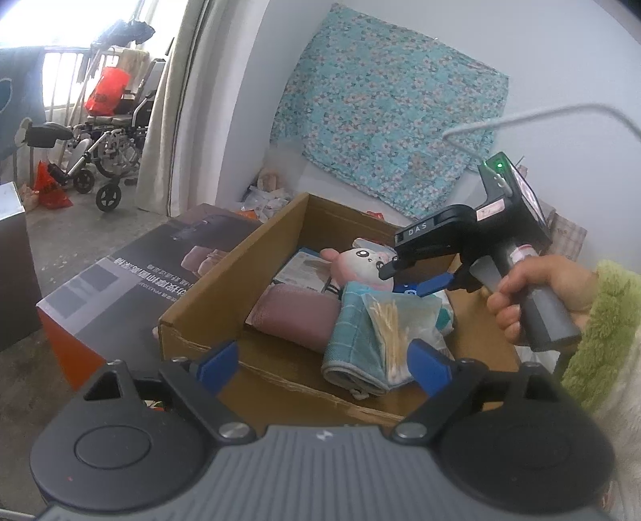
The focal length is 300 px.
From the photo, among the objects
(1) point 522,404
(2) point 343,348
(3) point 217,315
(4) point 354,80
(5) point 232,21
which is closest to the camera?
(1) point 522,404

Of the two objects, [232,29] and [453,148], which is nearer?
[232,29]

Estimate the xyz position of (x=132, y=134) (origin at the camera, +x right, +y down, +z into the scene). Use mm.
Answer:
(-1160, -814, 1425)

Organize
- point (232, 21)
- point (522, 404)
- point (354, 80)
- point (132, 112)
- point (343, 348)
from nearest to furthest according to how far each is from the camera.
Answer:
point (522, 404)
point (343, 348)
point (232, 21)
point (132, 112)
point (354, 80)

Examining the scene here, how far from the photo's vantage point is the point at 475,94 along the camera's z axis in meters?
1.569

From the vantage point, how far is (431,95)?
1.660m

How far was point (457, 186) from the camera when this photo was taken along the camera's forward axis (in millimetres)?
1802

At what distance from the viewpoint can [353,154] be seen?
6.239ft

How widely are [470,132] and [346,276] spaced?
176.8 centimetres

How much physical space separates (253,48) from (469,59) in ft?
4.570

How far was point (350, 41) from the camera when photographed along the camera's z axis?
5.499 ft

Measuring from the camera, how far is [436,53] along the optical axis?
5.098 feet

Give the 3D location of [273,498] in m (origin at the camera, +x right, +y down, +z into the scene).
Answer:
(-0.009, 0.040, 0.040)

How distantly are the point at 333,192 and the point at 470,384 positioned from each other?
6.658 ft

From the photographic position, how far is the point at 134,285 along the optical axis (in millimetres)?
396

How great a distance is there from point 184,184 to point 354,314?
1.495 metres

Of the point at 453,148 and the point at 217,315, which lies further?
the point at 453,148

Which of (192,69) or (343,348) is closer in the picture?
(343,348)

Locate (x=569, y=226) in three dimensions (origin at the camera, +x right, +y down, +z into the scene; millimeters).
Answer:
(1604, -278, 1484)

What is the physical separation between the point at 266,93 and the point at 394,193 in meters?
1.052

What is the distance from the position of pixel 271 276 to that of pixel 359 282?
122mm

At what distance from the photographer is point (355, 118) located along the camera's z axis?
1828mm

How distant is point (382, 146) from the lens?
183.7cm
